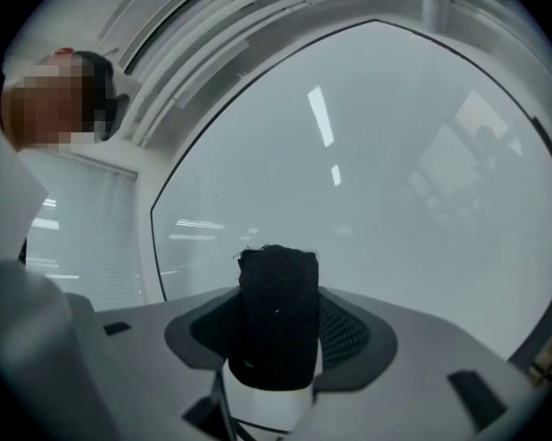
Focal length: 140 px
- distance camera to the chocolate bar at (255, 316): Not in the image.
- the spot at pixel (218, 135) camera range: 0.340 meters.
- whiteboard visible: YES.
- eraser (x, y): (278, 321)
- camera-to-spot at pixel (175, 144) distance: 1.244 meters.
